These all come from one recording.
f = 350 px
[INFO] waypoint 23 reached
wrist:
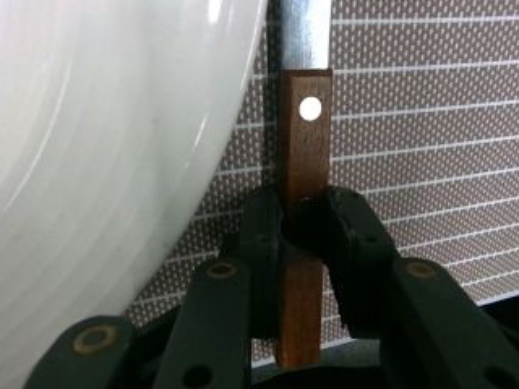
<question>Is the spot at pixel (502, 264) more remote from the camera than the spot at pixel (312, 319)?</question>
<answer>yep</answer>
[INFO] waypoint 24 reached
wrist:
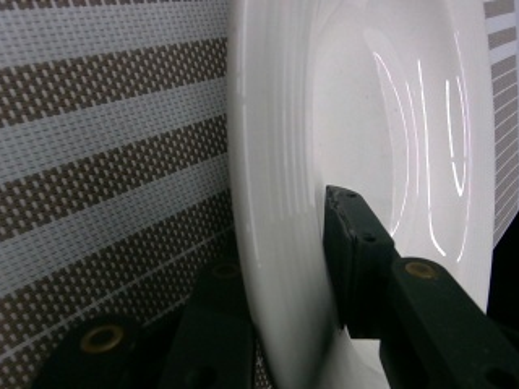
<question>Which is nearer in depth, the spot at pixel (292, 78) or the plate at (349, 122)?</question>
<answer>The spot at pixel (292, 78) sits closer.</answer>
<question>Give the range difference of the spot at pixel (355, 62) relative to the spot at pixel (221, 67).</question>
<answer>1.0 in, approximately.</answer>
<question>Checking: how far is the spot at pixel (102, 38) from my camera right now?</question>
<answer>Roughly 3.4 in.</answer>
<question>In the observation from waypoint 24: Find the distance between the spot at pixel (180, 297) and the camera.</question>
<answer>Looks like 3.9 in.</answer>
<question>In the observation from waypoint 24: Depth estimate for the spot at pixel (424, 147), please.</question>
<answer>That's 7.0 in.</answer>
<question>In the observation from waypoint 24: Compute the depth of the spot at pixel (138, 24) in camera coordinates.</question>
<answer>Close to 3.6 in.</answer>
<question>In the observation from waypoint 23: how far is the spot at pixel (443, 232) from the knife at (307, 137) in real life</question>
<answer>It comes to 3.2 in.</answer>
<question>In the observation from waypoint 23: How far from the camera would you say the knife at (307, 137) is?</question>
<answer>Approximately 3.2 in.</answer>
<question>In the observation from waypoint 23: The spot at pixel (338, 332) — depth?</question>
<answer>Roughly 5.0 in from the viewpoint.</answer>
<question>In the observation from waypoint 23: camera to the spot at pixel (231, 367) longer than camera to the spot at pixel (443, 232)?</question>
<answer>nope</answer>
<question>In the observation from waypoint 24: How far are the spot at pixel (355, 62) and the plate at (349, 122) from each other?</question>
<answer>approx 0.9 in</answer>
